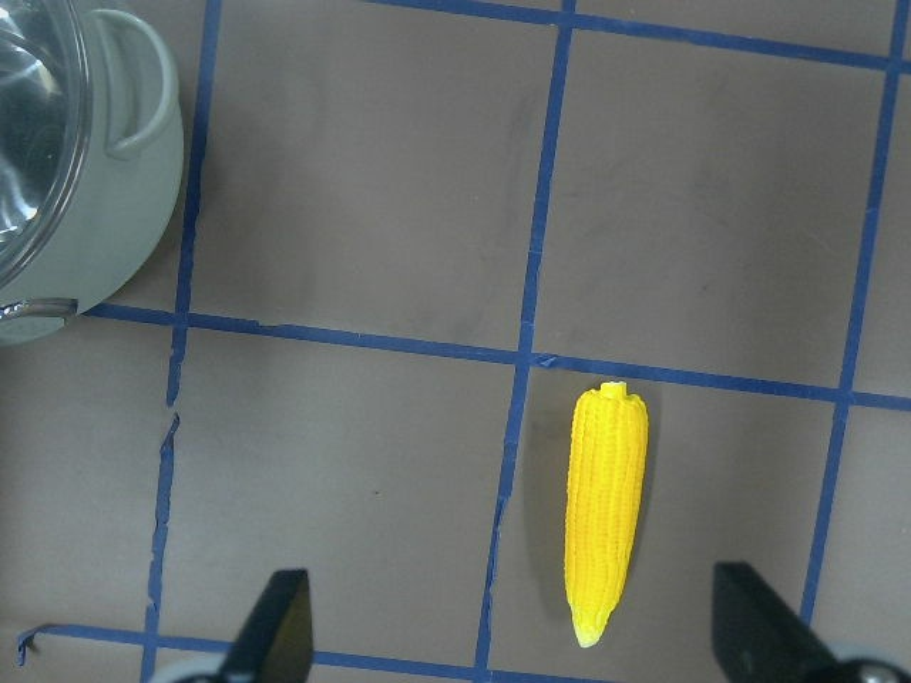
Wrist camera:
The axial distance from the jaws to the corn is 270 millimeters.
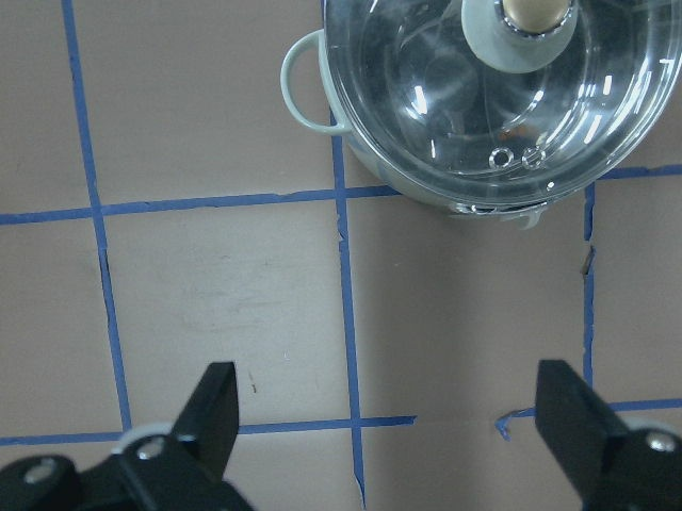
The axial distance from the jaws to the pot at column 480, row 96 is 291 millimeters.
